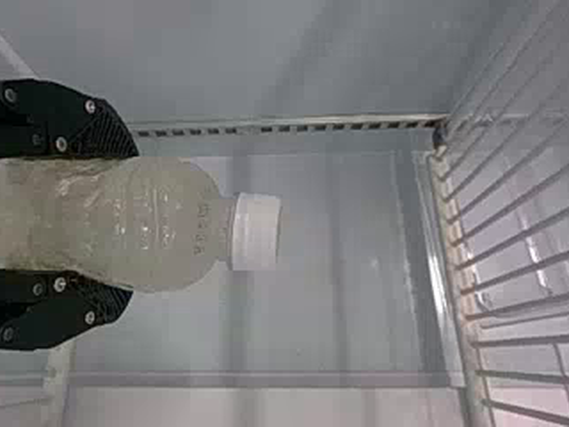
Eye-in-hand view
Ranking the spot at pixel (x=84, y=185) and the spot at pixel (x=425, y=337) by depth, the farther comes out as the spot at pixel (x=425, y=337).
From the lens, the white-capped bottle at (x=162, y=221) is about 13.4 centimeters away.
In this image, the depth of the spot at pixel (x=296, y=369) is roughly 27.8 centimeters.
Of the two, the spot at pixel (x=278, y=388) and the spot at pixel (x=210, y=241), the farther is the spot at pixel (x=278, y=388).
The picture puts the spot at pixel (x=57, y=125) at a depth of 12.1 centimeters.
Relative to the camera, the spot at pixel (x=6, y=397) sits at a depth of 23.3 centimeters.
